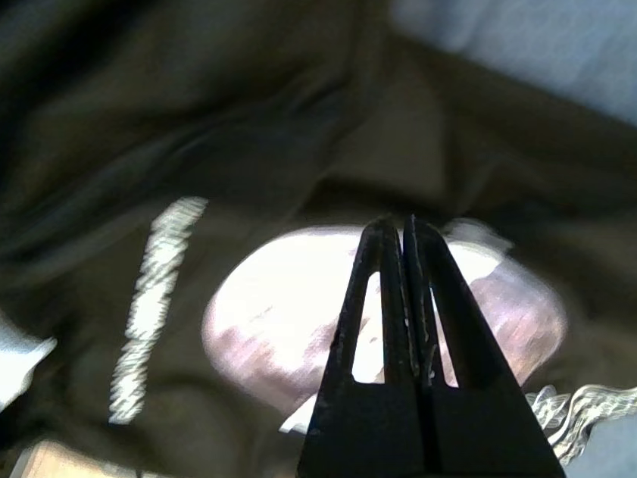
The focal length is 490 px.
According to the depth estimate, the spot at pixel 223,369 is 20.0cm from the camera.
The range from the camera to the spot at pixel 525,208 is 14.8cm.
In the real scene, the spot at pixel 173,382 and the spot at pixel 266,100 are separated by 12.1cm, point to point.
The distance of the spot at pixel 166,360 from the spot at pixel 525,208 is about 14.2cm.
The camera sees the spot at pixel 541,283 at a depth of 14.8cm.
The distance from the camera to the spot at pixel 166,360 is 19.2cm.
